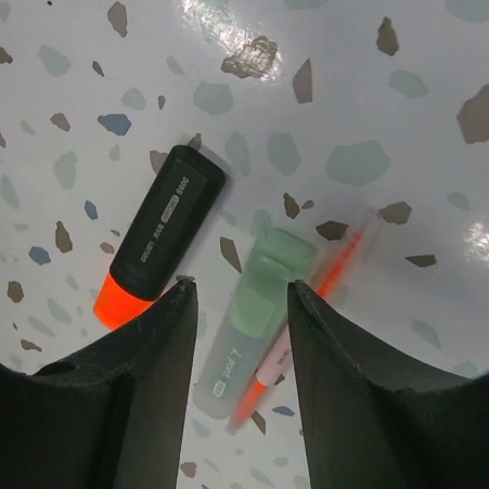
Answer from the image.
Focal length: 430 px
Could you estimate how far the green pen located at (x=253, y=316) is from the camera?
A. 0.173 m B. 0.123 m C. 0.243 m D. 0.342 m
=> A
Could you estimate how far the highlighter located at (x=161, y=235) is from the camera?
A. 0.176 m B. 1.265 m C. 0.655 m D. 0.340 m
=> A
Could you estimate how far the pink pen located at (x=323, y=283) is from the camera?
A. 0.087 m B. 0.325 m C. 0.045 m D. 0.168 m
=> D
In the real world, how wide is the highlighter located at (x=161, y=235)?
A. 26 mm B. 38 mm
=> A
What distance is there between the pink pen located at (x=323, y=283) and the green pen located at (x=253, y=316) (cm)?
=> 3.1 cm
